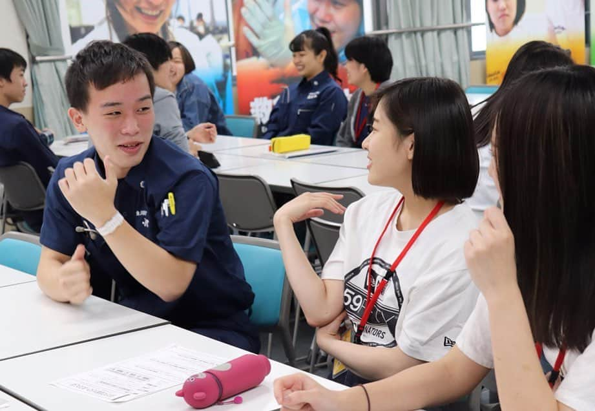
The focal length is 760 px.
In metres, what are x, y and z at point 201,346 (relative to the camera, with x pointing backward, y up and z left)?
(-1.57, -0.29, 0.20)

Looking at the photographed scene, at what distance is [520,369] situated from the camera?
1.13 metres

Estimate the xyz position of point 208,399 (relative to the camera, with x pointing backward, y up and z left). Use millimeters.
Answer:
(-1264, -323, 148)

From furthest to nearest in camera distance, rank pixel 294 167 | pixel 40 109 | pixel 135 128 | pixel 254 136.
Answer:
pixel 40 109 > pixel 254 136 > pixel 294 167 > pixel 135 128

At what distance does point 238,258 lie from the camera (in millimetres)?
2164

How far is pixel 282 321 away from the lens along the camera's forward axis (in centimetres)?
215

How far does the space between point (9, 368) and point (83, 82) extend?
88 cm

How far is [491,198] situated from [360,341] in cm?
116

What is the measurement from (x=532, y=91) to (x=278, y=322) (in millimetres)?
1218

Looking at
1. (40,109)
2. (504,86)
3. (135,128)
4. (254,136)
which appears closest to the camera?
(135,128)

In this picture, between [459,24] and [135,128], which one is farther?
[459,24]

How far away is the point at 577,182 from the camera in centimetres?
111

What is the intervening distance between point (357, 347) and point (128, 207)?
0.76 m

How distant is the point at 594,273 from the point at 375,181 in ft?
2.53

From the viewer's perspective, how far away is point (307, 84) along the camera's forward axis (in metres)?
5.61

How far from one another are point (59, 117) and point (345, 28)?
3053 millimetres

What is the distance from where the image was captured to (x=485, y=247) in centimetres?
113

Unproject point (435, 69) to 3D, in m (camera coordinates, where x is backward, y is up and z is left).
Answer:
(-6.52, 1.17, -1.19)

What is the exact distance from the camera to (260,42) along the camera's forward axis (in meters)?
7.88

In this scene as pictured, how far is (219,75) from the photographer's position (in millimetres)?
8305

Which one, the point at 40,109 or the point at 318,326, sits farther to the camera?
the point at 40,109

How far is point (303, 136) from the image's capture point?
4.75m

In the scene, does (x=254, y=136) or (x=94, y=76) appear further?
(x=254, y=136)
